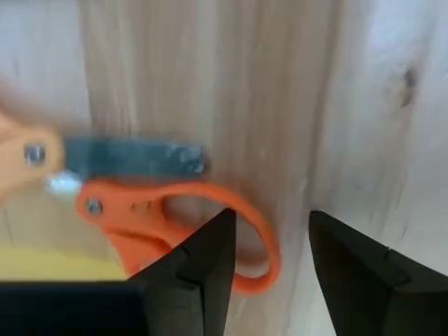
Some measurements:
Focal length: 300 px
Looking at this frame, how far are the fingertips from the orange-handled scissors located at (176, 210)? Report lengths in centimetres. 3.8 cm
